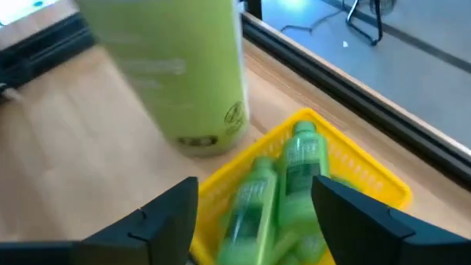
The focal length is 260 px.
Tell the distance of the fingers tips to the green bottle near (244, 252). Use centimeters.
roughly 7.9 cm

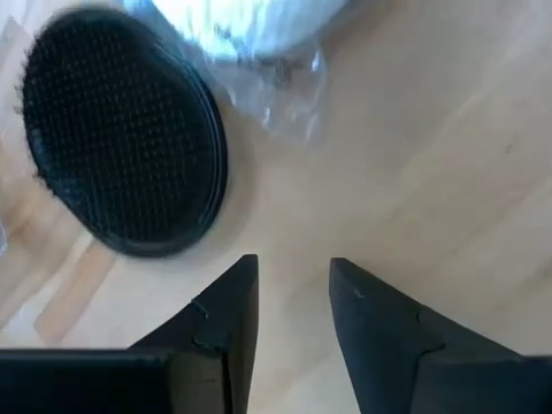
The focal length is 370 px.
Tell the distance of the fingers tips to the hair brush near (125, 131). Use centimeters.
roughly 7.5 cm

